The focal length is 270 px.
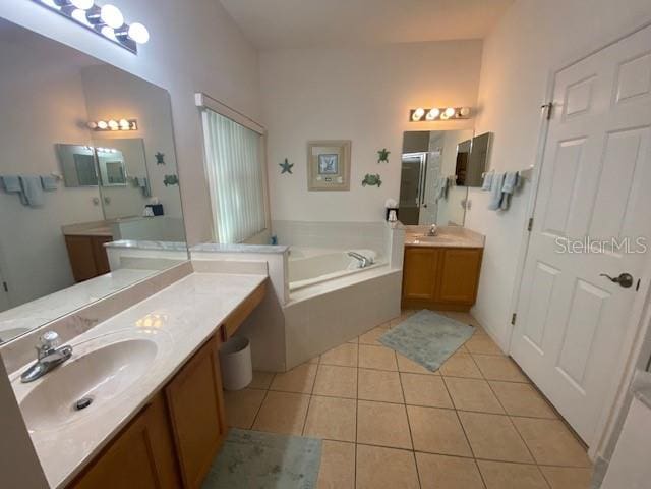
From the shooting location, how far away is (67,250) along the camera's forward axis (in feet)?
3.50

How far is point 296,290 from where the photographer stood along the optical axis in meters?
2.13

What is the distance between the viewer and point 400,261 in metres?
2.64

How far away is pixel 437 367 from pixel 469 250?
3.98 ft

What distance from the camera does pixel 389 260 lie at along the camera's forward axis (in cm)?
272

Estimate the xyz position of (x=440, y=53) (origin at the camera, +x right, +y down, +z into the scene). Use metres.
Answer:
(1.23, -2.03, 2.82)

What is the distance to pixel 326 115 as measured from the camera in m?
3.09

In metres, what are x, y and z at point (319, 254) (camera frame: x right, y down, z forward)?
(-0.07, 0.12, 3.17)

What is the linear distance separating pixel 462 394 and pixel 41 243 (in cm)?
238

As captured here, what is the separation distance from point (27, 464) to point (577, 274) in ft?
7.39

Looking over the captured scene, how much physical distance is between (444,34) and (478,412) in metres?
3.30

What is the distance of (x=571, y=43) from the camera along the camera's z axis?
1585 millimetres

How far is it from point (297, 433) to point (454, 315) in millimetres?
2049

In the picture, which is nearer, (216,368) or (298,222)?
(216,368)

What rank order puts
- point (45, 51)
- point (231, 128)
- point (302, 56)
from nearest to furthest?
1. point (45, 51)
2. point (231, 128)
3. point (302, 56)

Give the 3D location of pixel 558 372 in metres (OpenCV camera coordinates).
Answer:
(1.45, 0.79, 1.65)

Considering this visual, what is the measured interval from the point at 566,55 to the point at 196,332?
101 inches

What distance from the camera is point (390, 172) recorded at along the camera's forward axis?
3174 millimetres

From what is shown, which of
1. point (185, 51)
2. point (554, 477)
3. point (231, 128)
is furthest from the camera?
point (231, 128)

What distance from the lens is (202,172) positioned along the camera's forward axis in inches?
79.0

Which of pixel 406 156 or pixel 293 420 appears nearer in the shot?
pixel 293 420

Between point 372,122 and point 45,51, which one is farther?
point 372,122

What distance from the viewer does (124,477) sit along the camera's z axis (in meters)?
0.75
